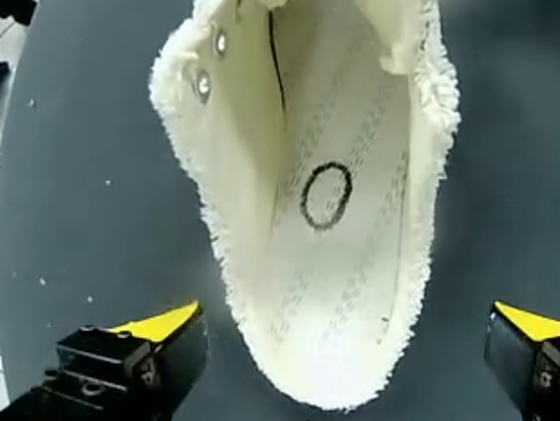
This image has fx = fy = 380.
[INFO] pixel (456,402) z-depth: 7 inches.
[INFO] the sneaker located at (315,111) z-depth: 7 inches.
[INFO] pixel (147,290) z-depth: 8 inches.
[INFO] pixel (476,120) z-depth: 7 inches.
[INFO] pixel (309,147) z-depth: 7 inches.
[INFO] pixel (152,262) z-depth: 8 inches.
